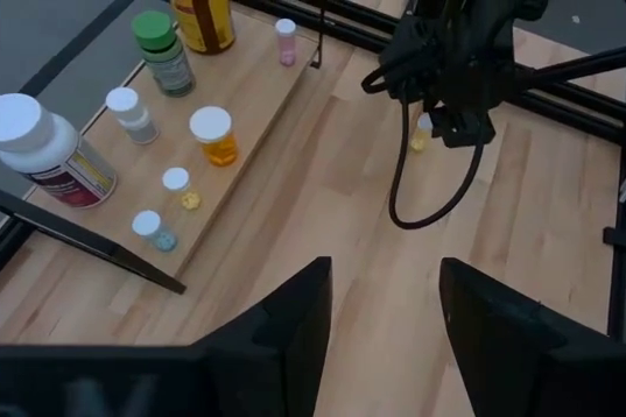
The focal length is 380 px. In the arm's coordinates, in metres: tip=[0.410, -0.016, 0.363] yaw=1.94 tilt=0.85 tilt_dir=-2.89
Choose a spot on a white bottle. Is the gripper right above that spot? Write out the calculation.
White bottle: at (37, 143)
Going straight down, the gripper lands at: (324, 382)
Offset right in the picture ~ -0.274 m
Offset up in the picture ~ 0.179 m
Picture right, in the arm's axes = (cos(yaw), sin(yaw)) = (cos(1.94), sin(1.94)) = (-0.361, 0.933)
Picture up, in the arm's axes = (-sin(yaw), cos(yaw)) = (-0.933, -0.361)
Move = offset right * picture right + offset up * picture up = -0.274 * (-0.361, 0.933) + 0.179 * (-0.933, -0.361) = (-0.068, -0.320) m
Target = tip + move = (0.410, -0.016) + (-0.068, -0.320) = (0.342, -0.336) m
Distance to move = sqrt((-0.068)**2 + (-0.320)**2) = 0.327 m
Lined up (within 0.02 m)? 0.327 >= 0.02, so no
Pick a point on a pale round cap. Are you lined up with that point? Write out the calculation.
Pale round cap: at (211, 118)
Going straight down, the gripper lands at: (324, 382)
Offset right in the picture ~ -0.145 m
Offset up in the picture ~ 0.260 m
Picture right, in the arm's axes = (cos(yaw), sin(yaw)) = (cos(1.94), sin(1.94)) = (-0.361, 0.933)
Picture up, in the arm's axes = (-sin(yaw), cos(yaw)) = (-0.933, -0.361)
Move = offset right * picture right + offset up * picture up = -0.145 * (-0.361, 0.933) + 0.260 * (-0.933, -0.361) = (-0.190, -0.229) m
Target = tip + move = (0.410, -0.016) + (-0.190, -0.229) = (0.220, -0.245) m
Distance to move = sqrt((-0.190)**2 + (-0.229)**2) = 0.298 m
Lined up (within 0.02 m)? 0.298 >= 0.02, so no
